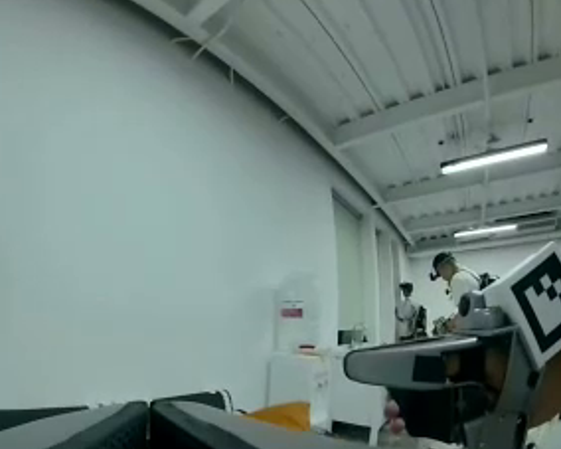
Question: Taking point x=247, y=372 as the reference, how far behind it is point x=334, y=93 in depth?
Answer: 0.98 metres

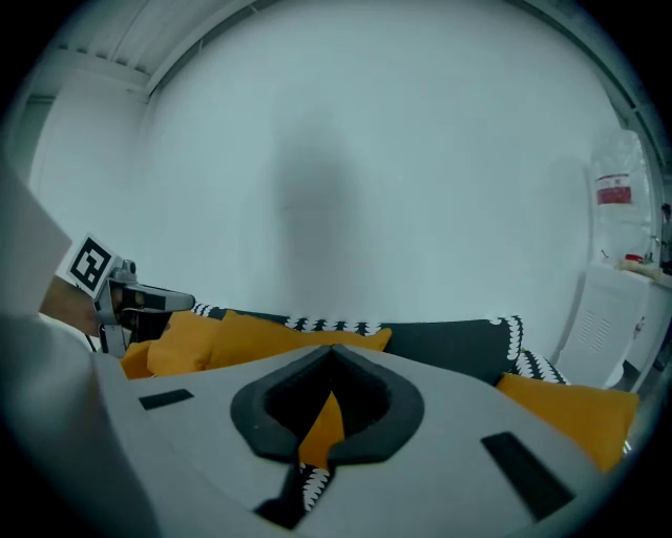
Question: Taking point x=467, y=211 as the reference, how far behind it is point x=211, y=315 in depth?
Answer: 0.23 metres

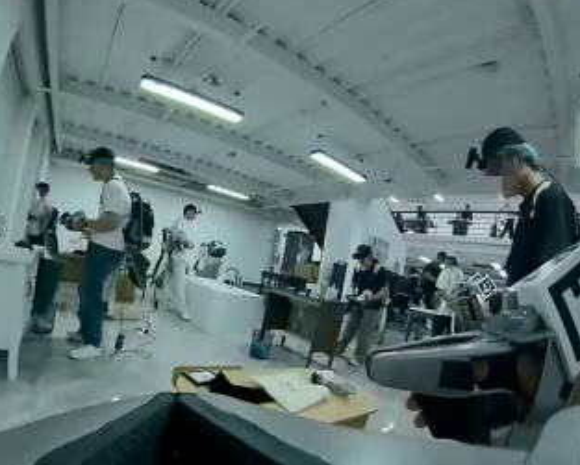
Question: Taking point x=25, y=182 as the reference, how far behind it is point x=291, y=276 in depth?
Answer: 2.21 metres

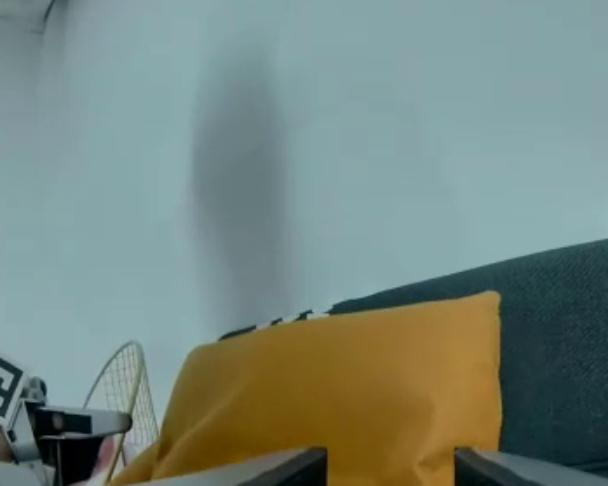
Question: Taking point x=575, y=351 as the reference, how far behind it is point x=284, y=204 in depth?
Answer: 0.29 metres

